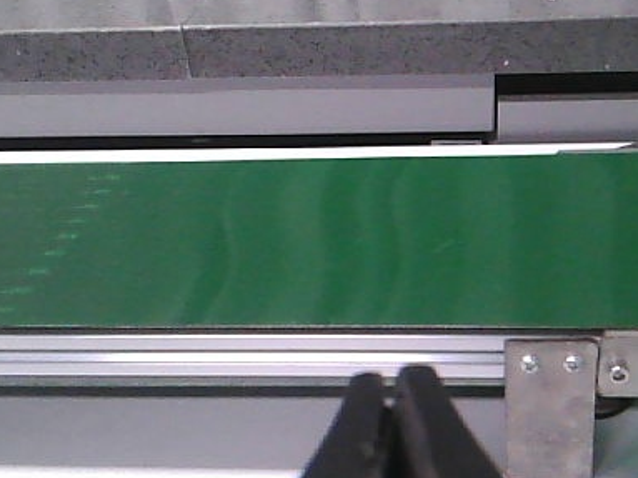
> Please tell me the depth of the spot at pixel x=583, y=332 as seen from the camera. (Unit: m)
About 0.293 m.
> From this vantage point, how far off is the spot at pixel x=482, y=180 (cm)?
The camera is 40.0 cm from the spot at pixel x=482, y=180.
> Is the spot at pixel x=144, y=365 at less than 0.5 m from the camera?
yep
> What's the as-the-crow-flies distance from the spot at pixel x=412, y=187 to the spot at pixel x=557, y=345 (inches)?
Straight line: 5.2 in.
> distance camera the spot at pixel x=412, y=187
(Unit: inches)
Roughly 15.8 in from the viewpoint.
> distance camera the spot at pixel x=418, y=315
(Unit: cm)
31.0 cm.
